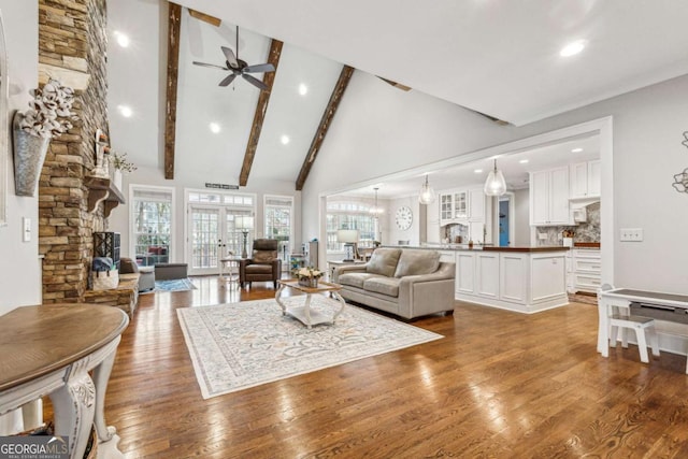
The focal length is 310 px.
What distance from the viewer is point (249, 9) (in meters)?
2.14

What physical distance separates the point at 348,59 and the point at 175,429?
305 cm

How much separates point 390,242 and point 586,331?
7722mm

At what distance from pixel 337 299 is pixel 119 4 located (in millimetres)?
5854

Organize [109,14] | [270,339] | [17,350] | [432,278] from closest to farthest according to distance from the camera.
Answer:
1. [17,350]
2. [270,339]
3. [432,278]
4. [109,14]

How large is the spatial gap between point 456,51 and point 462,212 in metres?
6.47

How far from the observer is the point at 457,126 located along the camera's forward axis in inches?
191

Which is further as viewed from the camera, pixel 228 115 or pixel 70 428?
pixel 228 115

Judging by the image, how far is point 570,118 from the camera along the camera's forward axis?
3.58m

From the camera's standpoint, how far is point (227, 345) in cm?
307

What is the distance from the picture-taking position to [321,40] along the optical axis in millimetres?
2502

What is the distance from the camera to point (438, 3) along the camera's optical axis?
2.09 meters

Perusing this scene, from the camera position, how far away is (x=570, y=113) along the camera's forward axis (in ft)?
11.7

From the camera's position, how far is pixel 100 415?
4.67 feet

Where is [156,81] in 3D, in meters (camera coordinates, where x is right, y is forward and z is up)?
(-3.73, 6.14, 2.95)

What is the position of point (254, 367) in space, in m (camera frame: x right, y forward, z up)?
(-0.75, 2.58, -1.15)

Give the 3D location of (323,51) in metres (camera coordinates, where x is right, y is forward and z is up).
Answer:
(-0.18, 2.66, 1.54)

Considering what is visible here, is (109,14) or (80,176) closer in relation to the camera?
(80,176)

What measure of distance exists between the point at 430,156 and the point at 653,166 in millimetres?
2851

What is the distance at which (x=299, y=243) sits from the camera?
9891 millimetres

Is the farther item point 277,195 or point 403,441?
point 277,195

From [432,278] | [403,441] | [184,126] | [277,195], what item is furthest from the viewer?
[277,195]

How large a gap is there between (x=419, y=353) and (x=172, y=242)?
24.3 feet
